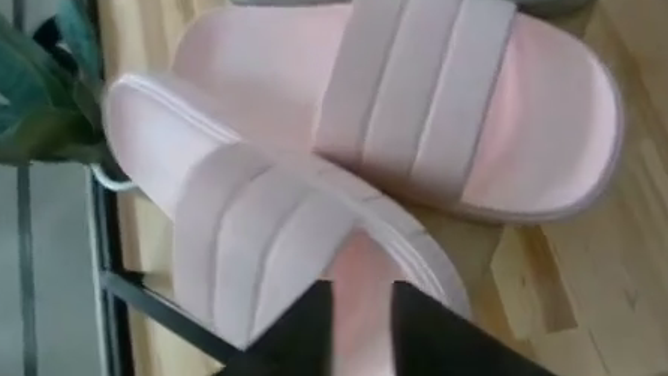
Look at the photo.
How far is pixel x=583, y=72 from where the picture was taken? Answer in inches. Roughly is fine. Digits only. 8
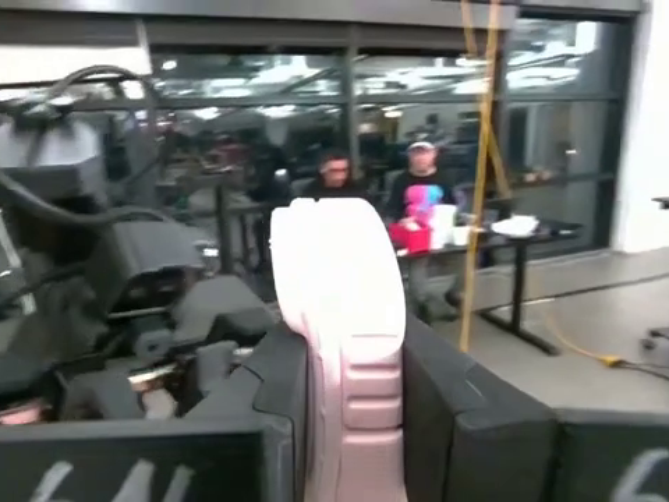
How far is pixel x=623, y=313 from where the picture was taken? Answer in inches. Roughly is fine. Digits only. 151
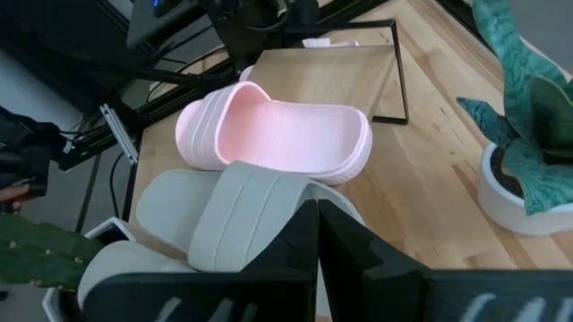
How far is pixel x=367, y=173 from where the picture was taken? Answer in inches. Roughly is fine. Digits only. 17
